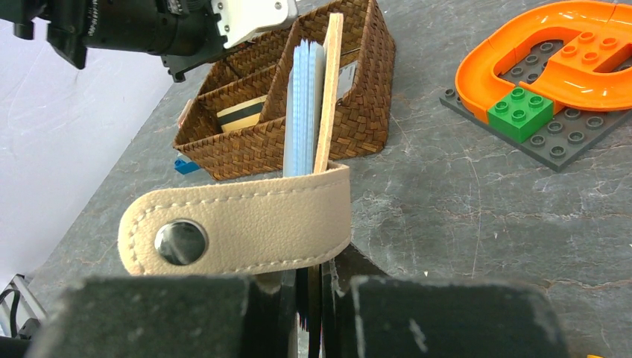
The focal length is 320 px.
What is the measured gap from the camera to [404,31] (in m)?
0.42

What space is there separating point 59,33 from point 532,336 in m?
0.30

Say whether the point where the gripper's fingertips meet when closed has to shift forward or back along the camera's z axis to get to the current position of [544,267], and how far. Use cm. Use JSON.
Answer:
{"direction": "forward", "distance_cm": 5.8}

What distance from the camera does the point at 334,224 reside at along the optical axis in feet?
0.27

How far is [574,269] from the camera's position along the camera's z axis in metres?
0.20

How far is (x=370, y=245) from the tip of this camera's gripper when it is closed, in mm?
146

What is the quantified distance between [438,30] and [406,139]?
164 mm

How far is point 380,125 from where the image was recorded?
0.32 meters

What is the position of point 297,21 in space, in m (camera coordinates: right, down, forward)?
(-0.022, -0.208, 0.421)

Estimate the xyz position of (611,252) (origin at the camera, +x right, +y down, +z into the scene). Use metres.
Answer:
(0.181, 0.044, 0.194)

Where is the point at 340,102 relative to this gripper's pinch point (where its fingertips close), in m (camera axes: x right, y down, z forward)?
(0.025, -0.085, 0.133)

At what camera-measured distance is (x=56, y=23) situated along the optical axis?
0.725 ft

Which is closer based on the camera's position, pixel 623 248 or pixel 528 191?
pixel 623 248

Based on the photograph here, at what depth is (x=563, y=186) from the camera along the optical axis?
227 mm

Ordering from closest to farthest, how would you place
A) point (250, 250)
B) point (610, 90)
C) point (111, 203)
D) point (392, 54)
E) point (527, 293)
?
1. point (527, 293)
2. point (250, 250)
3. point (610, 90)
4. point (392, 54)
5. point (111, 203)

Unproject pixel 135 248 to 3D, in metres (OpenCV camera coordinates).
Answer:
(-0.037, 0.014, 0.067)

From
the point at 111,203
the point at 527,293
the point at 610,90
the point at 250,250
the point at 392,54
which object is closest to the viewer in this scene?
the point at 527,293

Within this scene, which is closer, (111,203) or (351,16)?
(351,16)

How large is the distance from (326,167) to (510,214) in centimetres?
20.2

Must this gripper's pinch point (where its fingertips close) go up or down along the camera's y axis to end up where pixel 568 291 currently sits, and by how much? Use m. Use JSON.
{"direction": "down", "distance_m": 0.051}

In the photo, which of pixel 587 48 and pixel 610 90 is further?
pixel 587 48

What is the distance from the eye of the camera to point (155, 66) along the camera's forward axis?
32.37 inches

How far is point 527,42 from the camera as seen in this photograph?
27.8 cm

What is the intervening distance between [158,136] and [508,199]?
63.4 cm

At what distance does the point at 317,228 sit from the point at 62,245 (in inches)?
29.10

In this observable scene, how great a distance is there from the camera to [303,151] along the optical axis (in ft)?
0.30

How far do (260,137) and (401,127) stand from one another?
0.15 metres
